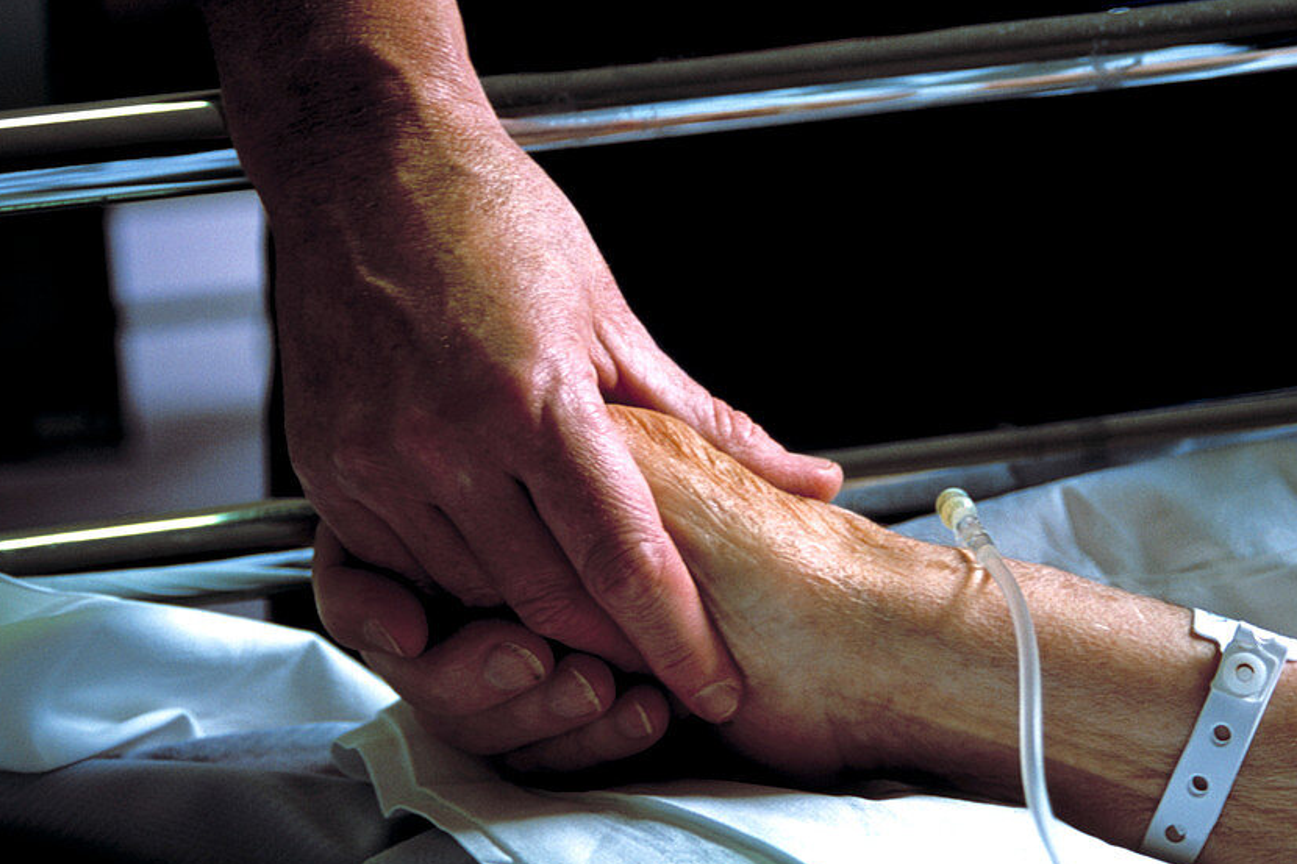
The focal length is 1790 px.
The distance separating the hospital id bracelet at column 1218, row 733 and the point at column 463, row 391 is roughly 24.6 centimetres.
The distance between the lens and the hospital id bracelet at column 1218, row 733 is 53.2 centimetres.
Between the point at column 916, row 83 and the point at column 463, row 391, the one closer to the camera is the point at column 463, row 391.
